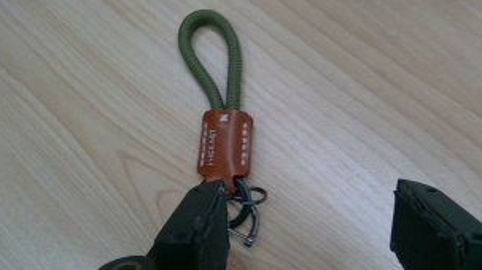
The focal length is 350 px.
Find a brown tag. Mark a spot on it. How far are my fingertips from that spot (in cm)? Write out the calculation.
Where the fingertips would meet: at (308, 205), depth ≈ 11.2 cm
Brown tag: at (223, 159), depth ≈ 16.2 cm
Forward = object depth - fingertip depth = 16.2 - 11.2 = 5.0 cm
Right of the fingertips ≈ -3.6 cm
Down from the fingertips ≈ -1.9 cm
Straight-line distance = sqrt(forward^2 + right^2 + down^2) = sqrt(5.0^2 + (-3.6)^2 + (-1.9)^2) = 6.4 cm
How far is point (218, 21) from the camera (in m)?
0.187
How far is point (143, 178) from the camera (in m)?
0.175
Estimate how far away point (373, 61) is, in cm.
18.3
